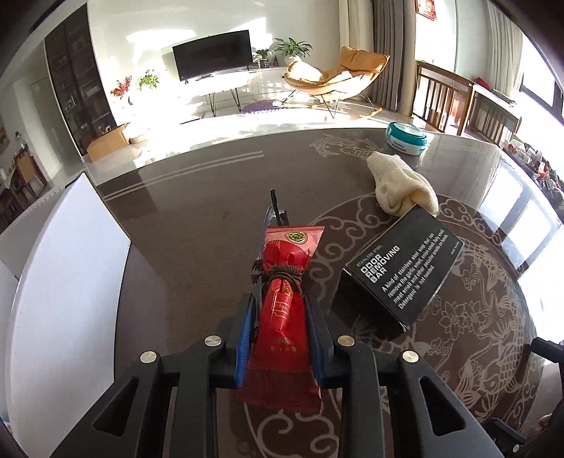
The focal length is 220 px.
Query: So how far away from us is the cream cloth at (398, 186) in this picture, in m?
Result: Around 0.169 metres.
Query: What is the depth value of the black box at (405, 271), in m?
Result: Around 0.122 metres.
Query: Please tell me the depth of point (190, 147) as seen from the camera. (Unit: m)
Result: Around 1.541 metres.
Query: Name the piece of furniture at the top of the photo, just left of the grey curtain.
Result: It is a tan lounge chair.
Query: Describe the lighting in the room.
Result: Bright daylight fills the room and leaves glossy reflections on the table and floor.
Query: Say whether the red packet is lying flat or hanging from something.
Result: Hanging, gathered at its middle
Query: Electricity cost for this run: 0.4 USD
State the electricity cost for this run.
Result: 0.4 USD
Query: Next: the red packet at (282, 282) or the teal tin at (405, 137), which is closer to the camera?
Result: The red packet.
